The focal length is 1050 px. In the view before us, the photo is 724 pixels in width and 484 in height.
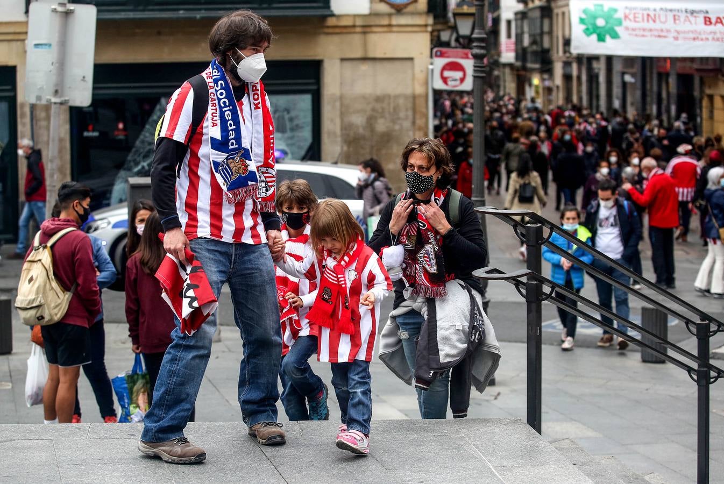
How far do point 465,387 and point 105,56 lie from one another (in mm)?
14538

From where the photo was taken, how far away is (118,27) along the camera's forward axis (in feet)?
60.3

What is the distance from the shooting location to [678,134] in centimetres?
2353

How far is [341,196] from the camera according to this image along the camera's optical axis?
546 inches

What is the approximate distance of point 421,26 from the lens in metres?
18.9

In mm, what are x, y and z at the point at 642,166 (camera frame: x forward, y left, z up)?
(16547, -4401, 1186)

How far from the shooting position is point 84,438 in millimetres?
4781

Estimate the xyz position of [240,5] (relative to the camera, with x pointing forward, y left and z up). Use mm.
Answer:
(18578, 2137, 4164)

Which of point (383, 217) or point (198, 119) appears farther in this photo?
point (383, 217)

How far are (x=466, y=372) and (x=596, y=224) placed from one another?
611 centimetres

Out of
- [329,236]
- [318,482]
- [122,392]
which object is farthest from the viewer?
[122,392]

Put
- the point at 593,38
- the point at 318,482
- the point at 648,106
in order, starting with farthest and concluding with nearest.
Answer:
the point at 648,106 → the point at 593,38 → the point at 318,482

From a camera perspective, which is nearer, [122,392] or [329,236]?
[329,236]

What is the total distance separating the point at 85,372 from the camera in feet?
23.0

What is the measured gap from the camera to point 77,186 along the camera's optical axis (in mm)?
6836

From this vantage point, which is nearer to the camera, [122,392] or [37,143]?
[122,392]

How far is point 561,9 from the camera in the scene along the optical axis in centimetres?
6419

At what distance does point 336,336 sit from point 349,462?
0.66 meters

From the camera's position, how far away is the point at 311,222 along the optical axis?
16.8 ft

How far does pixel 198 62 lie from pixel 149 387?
510 inches

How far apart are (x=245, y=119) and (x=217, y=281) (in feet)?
2.27

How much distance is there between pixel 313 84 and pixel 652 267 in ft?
22.6

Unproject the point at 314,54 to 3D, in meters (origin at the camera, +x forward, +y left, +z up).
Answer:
(18.89, 0.84, 3.37)
